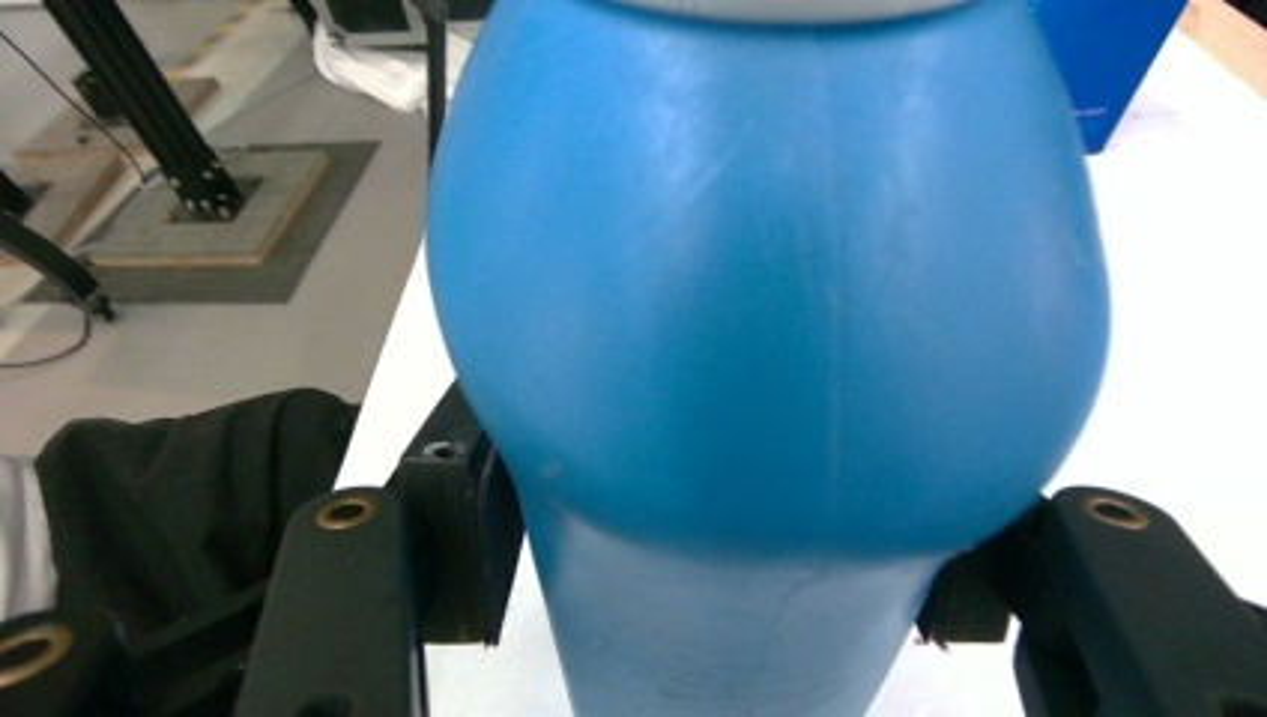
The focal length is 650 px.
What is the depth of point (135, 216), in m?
1.525
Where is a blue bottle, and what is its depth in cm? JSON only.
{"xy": [766, 261], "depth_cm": 4.7}
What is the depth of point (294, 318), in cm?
129.9
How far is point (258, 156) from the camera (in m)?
1.656
